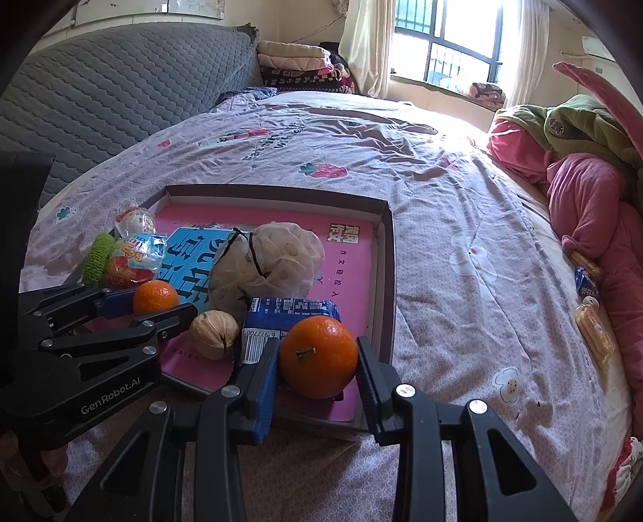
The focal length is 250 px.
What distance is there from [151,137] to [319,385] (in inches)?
34.11

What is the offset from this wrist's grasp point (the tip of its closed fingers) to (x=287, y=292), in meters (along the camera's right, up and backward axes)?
(-0.022, 0.029, -0.036)

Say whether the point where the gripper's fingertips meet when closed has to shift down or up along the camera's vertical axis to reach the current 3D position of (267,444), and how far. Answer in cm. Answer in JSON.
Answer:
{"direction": "down", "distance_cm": 5.8}

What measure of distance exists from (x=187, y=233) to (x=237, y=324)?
163 mm

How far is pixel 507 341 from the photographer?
16.6 centimetres

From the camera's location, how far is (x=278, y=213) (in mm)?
275

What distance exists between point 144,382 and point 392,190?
1.190 feet

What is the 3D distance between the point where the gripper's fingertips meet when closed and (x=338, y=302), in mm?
62

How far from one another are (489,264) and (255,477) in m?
0.30

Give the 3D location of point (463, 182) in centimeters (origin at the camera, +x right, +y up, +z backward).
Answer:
(26.9, 18.3, -37.5)

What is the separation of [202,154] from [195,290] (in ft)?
1.21

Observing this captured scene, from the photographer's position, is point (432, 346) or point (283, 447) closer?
point (283, 447)

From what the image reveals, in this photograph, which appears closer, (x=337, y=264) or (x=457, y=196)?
(x=337, y=264)

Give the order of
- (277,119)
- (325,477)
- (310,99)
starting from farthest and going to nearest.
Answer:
(310,99) > (277,119) > (325,477)

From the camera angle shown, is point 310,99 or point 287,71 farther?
point 287,71

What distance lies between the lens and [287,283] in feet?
0.55

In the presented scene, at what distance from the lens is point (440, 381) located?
14.9 centimetres

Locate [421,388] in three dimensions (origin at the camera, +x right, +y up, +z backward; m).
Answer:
(0.069, -0.072, -0.145)

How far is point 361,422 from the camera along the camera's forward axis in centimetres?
11.7

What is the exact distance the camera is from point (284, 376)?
10.4cm

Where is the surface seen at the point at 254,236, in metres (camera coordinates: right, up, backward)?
(-0.046, 0.032, -0.172)

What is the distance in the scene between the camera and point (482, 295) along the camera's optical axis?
0.20m

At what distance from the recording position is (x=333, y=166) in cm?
38.1

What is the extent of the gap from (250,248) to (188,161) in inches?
14.51

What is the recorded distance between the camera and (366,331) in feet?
0.55

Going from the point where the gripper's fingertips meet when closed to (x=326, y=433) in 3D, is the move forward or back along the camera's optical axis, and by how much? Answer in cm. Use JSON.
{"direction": "back", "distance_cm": 1.8}

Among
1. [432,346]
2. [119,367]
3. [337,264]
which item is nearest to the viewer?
[119,367]
